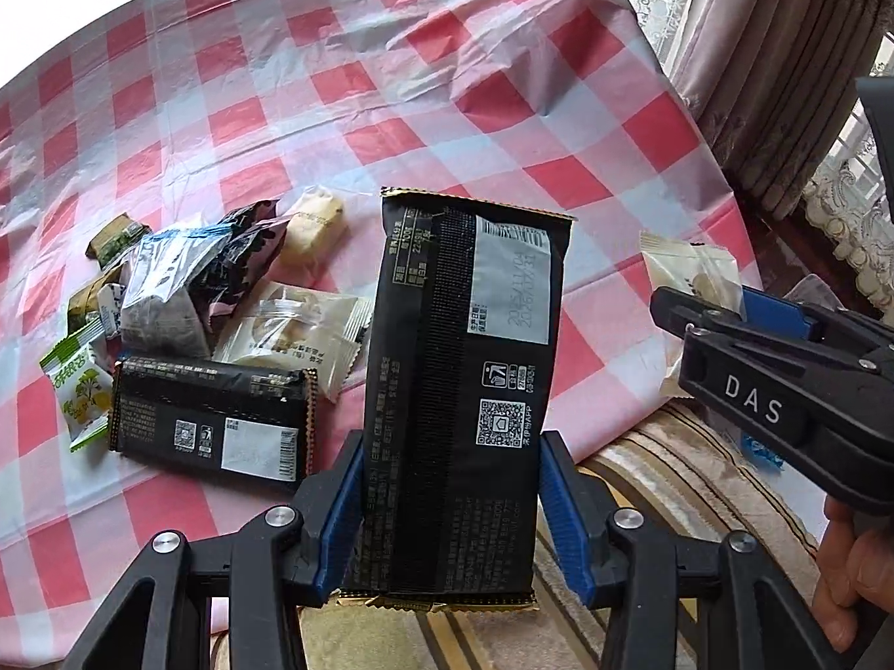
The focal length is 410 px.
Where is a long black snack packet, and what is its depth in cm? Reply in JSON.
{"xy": [460, 381], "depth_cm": 10.7}
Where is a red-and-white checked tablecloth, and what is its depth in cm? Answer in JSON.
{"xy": [394, 99], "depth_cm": 33.8}
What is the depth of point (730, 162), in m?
1.277
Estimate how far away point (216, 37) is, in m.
0.310
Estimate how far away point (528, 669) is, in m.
0.100
